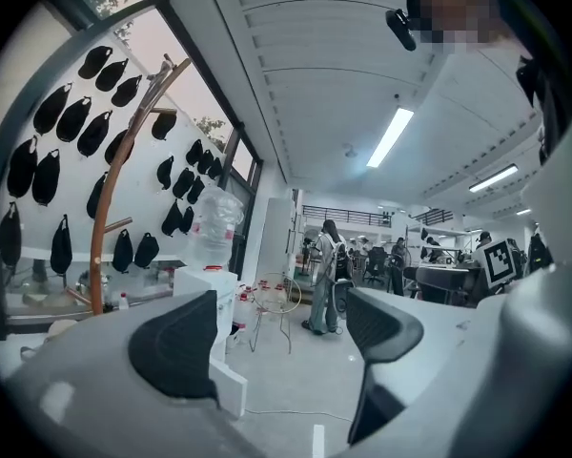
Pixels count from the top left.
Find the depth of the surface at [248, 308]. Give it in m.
about 1.32 meters
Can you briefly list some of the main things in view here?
Water dispenser, hanging black items, people, ceiling lights, wooden pole
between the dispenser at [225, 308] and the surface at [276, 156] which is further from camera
the surface at [276, 156]
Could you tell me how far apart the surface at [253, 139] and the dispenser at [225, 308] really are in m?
about 2.29 meters
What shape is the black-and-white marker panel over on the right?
Square
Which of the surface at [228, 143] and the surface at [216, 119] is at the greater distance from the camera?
the surface at [228, 143]
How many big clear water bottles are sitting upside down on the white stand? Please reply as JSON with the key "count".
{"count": 1}
